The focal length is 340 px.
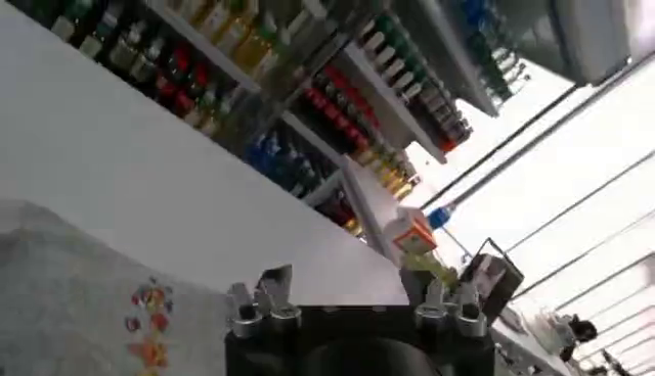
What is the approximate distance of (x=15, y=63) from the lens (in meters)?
0.335

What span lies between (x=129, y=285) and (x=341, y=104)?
124.5 centimetres

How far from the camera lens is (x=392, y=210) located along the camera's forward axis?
1.344 meters

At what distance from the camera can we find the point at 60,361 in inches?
8.14

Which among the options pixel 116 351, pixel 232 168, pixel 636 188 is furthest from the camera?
pixel 636 188

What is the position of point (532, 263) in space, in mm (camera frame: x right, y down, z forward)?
(1935, 671, 3179)

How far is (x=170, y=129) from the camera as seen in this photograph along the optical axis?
474 millimetres

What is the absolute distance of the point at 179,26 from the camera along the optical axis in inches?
41.83

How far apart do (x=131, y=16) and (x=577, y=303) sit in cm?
404.1

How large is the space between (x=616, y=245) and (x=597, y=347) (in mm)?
1103

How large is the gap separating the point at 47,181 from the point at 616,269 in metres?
4.020

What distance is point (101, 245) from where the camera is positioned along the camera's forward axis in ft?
0.914

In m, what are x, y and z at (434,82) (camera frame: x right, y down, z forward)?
(0.474, -0.493, 1.506)

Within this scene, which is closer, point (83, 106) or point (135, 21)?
point (83, 106)

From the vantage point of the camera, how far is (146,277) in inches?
11.51

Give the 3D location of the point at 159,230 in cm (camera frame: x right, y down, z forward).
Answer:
(-17.0, 3.8, 33.9)

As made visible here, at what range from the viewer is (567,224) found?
9.727 feet

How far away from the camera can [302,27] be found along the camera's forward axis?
4.941 feet

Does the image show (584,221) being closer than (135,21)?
No

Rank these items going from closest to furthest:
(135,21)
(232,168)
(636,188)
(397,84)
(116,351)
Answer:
1. (116,351)
2. (232,168)
3. (135,21)
4. (397,84)
5. (636,188)

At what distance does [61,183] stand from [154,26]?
117.9cm

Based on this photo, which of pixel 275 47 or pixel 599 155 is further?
pixel 599 155

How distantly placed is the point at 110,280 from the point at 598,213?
11.828 feet
